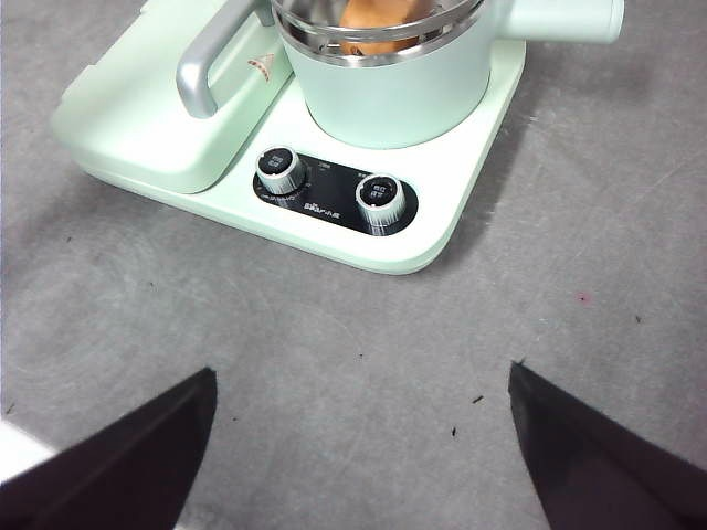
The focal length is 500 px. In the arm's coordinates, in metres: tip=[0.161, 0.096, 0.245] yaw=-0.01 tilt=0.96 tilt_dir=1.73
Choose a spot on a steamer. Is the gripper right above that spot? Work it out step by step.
Steamer: at (387, 93)
Going straight down, the gripper lands at: (446, 503)
Error right in the image ≈ -0.008 m
Error up in the image ≈ 0.234 m
Image right, in the arm's axes = (cos(yaw), sin(yaw)) = (cos(-0.01), sin(-0.01)) = (1.000, -0.010)
Image up, in the arm's axes = (-sin(yaw), cos(yaw)) = (0.010, 1.000)
Move = error right × image right + error up × image up = -0.008 × (1.000, -0.010) + 0.234 × (0.010, 1.000) = (-0.006, 0.234) m
Target = tip + move = (0.161, 0.096) + (-0.006, 0.234) = (0.155, 0.330) m
Distance to move = √((-0.006)² + 0.234²) = 0.234 m
Lined up (within 0.02 m)? 0.234 ≥ 0.02, so no
